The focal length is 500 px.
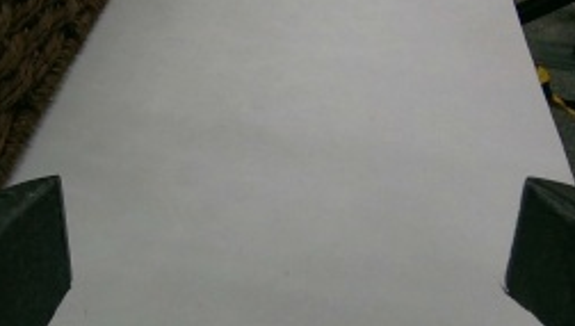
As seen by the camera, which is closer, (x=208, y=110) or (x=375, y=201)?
(x=375, y=201)

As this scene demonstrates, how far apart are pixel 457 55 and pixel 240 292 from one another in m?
0.17

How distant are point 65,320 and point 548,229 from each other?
5.13 inches

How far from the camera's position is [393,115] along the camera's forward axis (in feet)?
0.72

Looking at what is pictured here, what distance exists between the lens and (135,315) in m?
0.15

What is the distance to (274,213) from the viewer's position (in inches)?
7.06

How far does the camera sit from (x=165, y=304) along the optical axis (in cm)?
15.2

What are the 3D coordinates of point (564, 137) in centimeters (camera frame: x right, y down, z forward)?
(62.2, -5.7, 117.4)

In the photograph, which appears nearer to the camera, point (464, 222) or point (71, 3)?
point (464, 222)

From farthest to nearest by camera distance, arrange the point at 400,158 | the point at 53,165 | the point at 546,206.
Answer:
the point at 400,158
the point at 53,165
the point at 546,206

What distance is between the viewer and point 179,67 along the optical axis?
22.3 cm

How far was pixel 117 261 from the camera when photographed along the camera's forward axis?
0.16 meters

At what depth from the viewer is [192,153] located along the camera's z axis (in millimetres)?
192

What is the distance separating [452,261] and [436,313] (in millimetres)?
22

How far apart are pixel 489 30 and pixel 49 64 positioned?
217mm

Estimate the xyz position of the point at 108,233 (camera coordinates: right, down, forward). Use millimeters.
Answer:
(-61, 24, 165)

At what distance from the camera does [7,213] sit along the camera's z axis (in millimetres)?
73

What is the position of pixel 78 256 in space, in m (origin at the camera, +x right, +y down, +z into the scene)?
(-0.069, 0.031, 0.158)

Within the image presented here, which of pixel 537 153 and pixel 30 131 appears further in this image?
pixel 537 153

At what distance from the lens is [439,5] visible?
27.9 centimetres

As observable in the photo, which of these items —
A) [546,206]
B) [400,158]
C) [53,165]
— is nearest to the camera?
[546,206]

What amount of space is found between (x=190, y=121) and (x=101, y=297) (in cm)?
8.1

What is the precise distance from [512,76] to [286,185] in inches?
5.18
